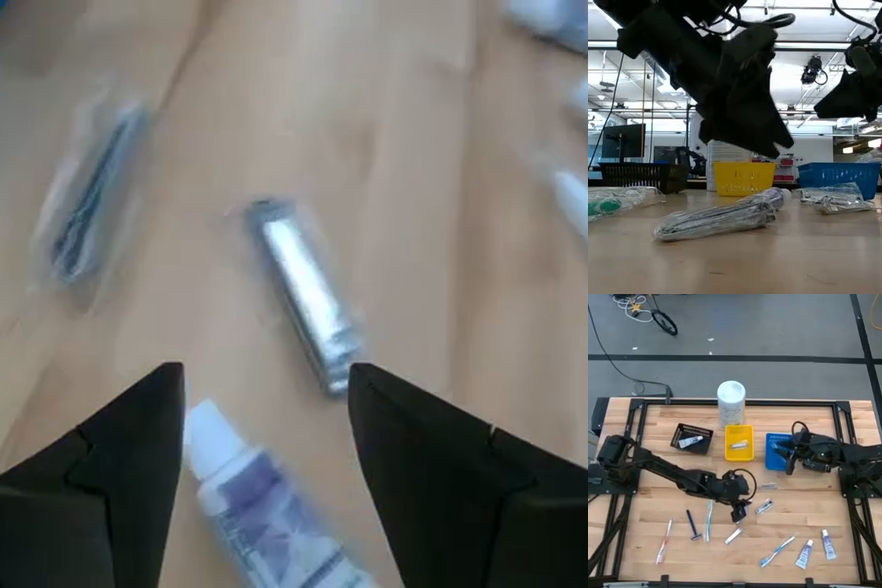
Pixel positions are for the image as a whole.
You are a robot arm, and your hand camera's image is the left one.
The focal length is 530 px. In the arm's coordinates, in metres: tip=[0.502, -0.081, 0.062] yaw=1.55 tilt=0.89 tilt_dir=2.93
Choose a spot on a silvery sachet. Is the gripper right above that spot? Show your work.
Silvery sachet: pixel (303, 298)
Where the gripper would land: (222, 443)
Error right in the picture ≈ 0.030 m
Error up in the picture ≈ 0.054 m
Picture right, in the arm's axes = (cos(yaw), sin(yaw)) = (cos(1.55), sin(1.55)) = (0.021, 1.000)
Picture up, in the arm's axes = (-sin(yaw), cos(yaw)) = (-1.000, 0.021)
Move = error right · picture right + error up · picture up = 0.030 · (0.021, 1.000) + 0.054 · (-1.000, 0.021) = (-0.053, 0.031) m
Goal = tip + move = (0.502, -0.081) + (-0.053, 0.031) = (0.449, -0.050) m
Length of the move = √((-0.053)² + 0.031²) = 0.061 m
Lined up (within 0.02 m)? 0.061 ≥ 0.02, so no
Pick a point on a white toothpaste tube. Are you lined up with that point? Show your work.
White toothpaste tube: pixel (258, 521)
Where the gripper would land: (222, 443)
Error right in the picture ≈ 0.010 m
Error up in the picture ≈ -0.020 m
Picture right, in the arm's axes = (cos(yaw), sin(yaw)) = (cos(1.55), sin(1.55)) = (0.021, 1.000)
Picture up, in the arm's axes = (-sin(yaw), cos(yaw)) = (-1.000, 0.021)
Move = error right · picture right + error up · picture up = 0.010 · (0.021, 1.000) + (-0.020) · (-1.000, 0.021) = (0.020, 0.010) m
Goal = tip + move = (0.502, -0.081) + (0.020, 0.010) = (0.522, -0.071) m
Length of the move = √(0.020² + 0.010²) = 0.022 m
Lined up (within 0.02 m)? 0.022 ≥ 0.02, so no
